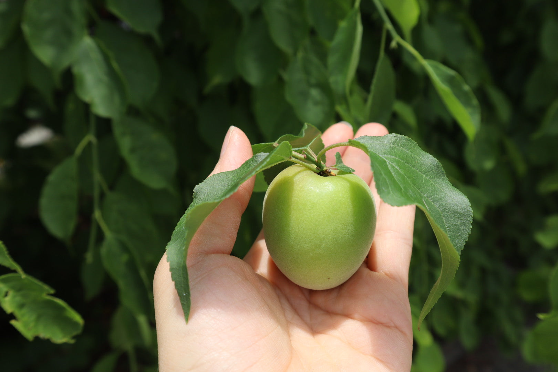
Could a parallel gripper set to 0.07 m close around the green plum? -> yes
What's the distance from my viewpoint to the green leaf at (422, 192)? Round it. -> 0.18 m
Estimate how far from the lens the green plum is. Round it. -> 0.20 m
Measure the green plum at (318, 226) to the green leaf at (422, 192), straight line. Round it. -> 0.04 m
